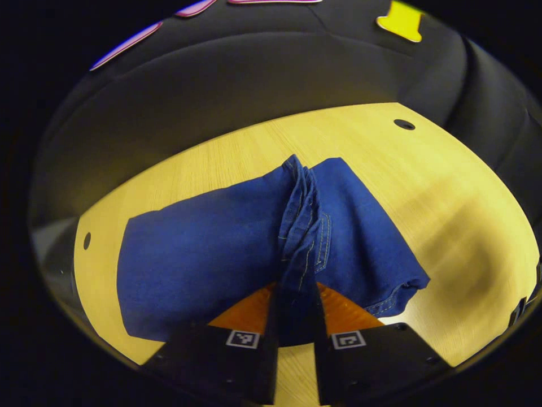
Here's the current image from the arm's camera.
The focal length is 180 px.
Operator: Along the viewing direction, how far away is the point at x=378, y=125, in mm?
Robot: It's 331 mm away.
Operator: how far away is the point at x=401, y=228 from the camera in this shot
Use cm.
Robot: Depth: 18.4 cm.
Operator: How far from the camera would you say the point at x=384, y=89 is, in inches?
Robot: Estimated at 12.6 in.
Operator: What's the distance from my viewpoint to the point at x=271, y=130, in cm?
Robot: Roughly 37.0 cm.
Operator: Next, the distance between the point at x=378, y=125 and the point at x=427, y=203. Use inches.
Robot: Straight line: 9.9 in.
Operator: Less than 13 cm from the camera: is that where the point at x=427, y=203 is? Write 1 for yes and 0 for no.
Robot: 0
